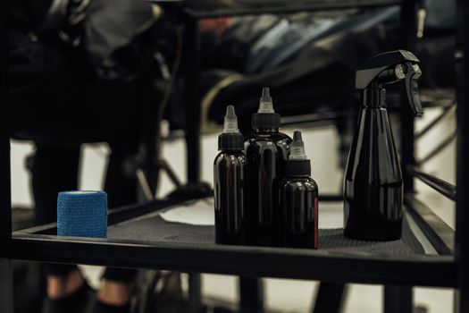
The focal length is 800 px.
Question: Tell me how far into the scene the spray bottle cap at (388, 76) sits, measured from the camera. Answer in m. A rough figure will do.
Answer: 0.91 metres, roughly.

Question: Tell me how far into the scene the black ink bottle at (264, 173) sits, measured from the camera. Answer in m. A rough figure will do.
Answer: 0.90 metres, roughly.

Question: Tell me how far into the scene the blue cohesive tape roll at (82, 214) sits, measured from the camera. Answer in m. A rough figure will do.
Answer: 0.91 metres, roughly.

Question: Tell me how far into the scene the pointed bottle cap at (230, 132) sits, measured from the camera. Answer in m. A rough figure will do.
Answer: 0.89 metres, roughly.

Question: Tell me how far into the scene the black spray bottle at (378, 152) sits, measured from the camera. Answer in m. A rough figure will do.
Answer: 0.93 metres, roughly.

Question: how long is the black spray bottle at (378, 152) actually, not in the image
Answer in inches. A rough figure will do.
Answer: 9 inches.

